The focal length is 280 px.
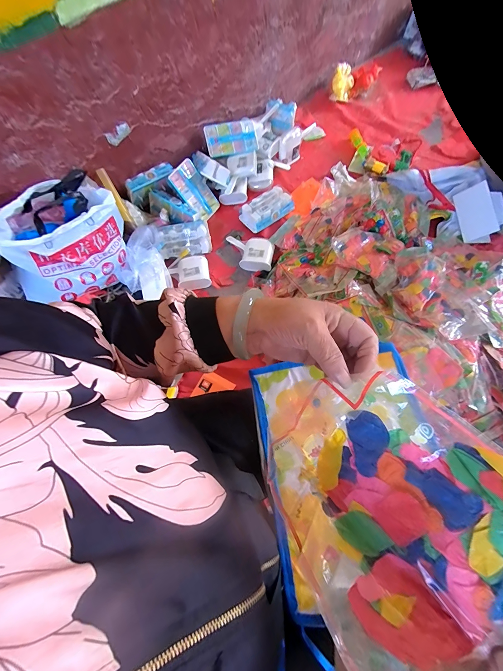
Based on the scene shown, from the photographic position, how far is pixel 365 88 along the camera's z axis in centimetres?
125.7

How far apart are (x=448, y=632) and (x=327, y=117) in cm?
157.2

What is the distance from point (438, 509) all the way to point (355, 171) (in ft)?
4.057

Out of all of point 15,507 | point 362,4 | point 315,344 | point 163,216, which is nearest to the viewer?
point 15,507

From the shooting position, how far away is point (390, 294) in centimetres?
78.8

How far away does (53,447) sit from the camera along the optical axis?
16.7cm

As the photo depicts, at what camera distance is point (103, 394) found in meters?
0.195

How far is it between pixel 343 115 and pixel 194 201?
812 millimetres

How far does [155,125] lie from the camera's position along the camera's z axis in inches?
34.60

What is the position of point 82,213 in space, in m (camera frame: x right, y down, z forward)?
(-0.385, -0.277, 0.641)

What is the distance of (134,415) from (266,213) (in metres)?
0.891

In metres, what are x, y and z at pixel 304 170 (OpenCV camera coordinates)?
(0.203, -0.636, 1.087)

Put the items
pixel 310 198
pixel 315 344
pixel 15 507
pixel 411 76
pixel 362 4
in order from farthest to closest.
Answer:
pixel 411 76
pixel 362 4
pixel 310 198
pixel 315 344
pixel 15 507

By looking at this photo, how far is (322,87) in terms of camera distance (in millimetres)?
1278

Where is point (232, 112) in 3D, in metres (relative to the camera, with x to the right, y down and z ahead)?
(-0.072, -0.832, 1.053)

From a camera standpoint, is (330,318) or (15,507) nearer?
(15,507)

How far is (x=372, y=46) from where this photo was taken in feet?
4.443

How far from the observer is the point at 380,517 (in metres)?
0.220

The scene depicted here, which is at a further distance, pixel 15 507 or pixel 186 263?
pixel 186 263

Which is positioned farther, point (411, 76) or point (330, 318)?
point (411, 76)

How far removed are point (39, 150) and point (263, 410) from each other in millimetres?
909

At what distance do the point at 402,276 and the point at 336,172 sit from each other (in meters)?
0.548

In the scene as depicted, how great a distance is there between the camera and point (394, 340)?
0.728 metres
